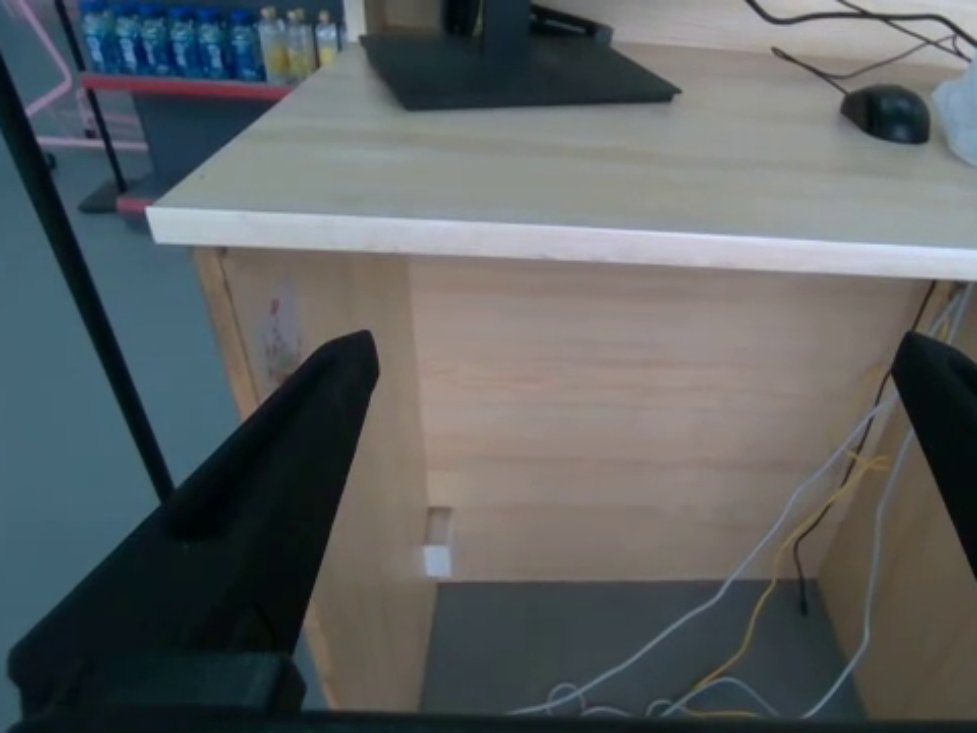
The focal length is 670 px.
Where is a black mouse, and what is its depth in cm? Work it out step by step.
Position in the image: (884, 108)
Edge pixels: (841, 105), (929, 119)
Size in pixels = √((929 - 841)² + (119 - 105)²) = 89 px
Real size ≈ 7.0 cm
Distance = focal length · real size / size in pixels = 670 · 7.0 / 89 = 52.7 cm
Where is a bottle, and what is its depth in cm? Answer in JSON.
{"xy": [247, 51], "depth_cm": 161.0}
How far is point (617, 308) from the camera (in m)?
0.92
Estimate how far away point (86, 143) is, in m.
2.34
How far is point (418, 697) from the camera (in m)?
1.08
